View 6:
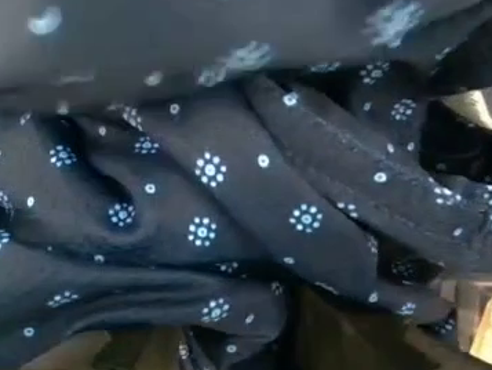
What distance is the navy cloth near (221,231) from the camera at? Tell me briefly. 2.9in from the camera.
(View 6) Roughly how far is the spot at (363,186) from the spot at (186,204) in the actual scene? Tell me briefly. ~1.1in
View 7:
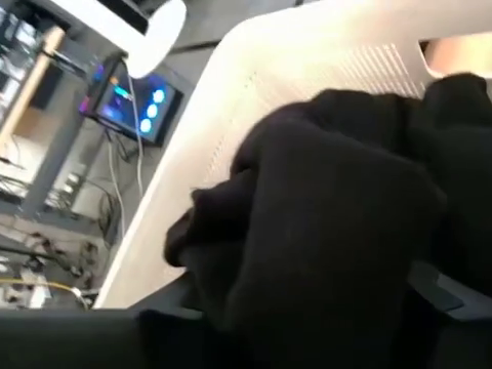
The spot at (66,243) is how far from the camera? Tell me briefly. 114.5in, roughly.
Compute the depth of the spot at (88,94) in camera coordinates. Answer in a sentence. It's 94.8in away.
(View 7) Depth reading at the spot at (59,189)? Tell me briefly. Estimated at 106.8in.
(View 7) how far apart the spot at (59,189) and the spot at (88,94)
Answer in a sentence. I'd say 32.1in.
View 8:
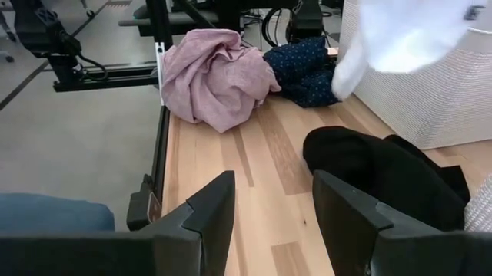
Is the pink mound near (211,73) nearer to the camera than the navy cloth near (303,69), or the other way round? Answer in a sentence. The pink mound is closer to the camera.
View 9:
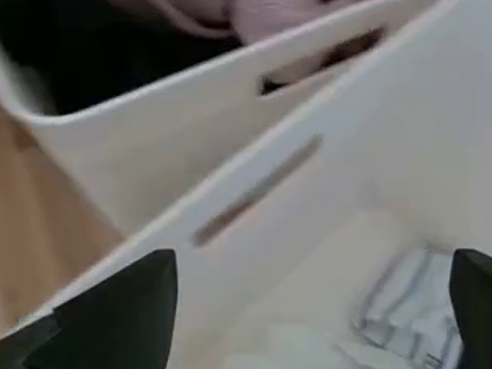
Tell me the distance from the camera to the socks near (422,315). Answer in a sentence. I'd say 14.6in.
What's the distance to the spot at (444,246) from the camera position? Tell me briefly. Depth: 15.6in.
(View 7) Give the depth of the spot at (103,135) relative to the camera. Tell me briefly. Somewhere near 105.2in.
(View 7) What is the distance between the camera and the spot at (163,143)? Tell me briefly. Depth: 99.9in.
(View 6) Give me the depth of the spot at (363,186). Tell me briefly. 2.9in.
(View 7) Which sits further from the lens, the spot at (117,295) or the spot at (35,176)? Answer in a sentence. That would be the spot at (35,176).
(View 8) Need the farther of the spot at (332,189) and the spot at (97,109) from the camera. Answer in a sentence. The more distant is the spot at (97,109).
